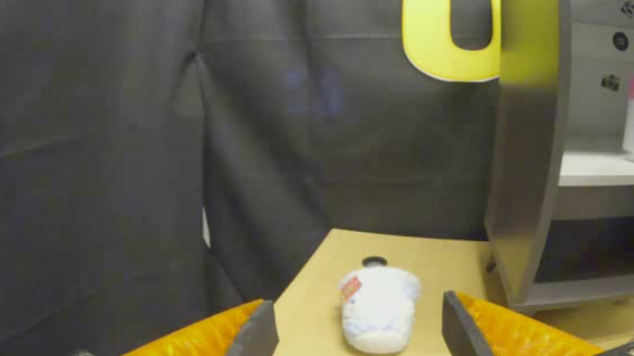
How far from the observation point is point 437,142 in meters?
0.995

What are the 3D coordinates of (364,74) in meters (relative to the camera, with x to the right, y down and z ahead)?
(0.134, -0.333, 0.984)

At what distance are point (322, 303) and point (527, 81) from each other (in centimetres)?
70.0

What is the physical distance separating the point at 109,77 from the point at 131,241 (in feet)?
1.703

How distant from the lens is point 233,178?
1.161m

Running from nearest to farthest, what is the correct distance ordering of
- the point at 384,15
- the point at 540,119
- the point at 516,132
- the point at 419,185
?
the point at 540,119, the point at 516,132, the point at 384,15, the point at 419,185

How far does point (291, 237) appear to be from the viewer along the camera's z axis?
3.993ft

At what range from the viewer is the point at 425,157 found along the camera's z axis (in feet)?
3.352

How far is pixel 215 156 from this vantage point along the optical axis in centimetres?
114.9

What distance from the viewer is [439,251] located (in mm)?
1011

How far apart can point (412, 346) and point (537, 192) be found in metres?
0.435

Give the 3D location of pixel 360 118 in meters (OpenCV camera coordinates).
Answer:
(0.125, -0.194, 1.034)

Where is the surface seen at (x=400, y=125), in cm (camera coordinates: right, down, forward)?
(23.7, -16.8, 100.8)

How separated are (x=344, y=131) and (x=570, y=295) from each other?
30.73 inches

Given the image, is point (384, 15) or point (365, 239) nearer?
point (384, 15)

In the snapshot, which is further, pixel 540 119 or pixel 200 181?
pixel 200 181

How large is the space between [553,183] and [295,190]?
850 millimetres

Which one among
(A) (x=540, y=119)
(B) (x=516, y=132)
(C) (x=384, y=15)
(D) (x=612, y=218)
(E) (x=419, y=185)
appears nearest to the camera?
(A) (x=540, y=119)

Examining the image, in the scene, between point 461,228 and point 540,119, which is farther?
point 461,228

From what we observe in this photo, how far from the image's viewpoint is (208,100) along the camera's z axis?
43.11 inches

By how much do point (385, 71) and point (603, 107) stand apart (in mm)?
606

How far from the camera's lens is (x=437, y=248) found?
1.030 meters

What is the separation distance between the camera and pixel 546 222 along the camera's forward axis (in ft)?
1.462
